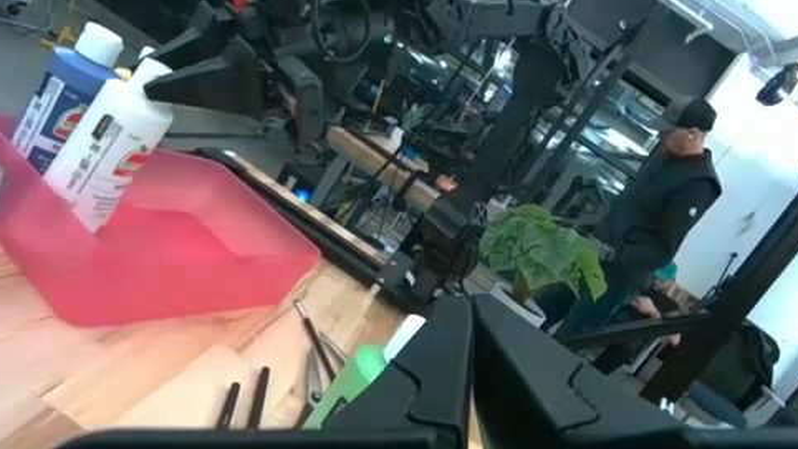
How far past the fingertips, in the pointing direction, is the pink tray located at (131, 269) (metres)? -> 0.225 metres.
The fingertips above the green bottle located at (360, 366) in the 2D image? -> Yes.
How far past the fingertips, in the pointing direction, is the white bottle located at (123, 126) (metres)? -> 0.273 metres.
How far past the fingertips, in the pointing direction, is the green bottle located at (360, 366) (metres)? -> 0.121 metres.
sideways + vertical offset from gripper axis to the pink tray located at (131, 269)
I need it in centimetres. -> Left: 20.7 centimetres and down: 9.4 centimetres.
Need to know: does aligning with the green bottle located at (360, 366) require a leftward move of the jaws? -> Yes.
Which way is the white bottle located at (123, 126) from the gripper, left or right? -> Left.
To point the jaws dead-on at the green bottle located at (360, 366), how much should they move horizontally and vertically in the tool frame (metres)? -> Left: 0.043 metres and down: 0.097 metres.
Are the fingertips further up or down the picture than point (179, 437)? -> Up.
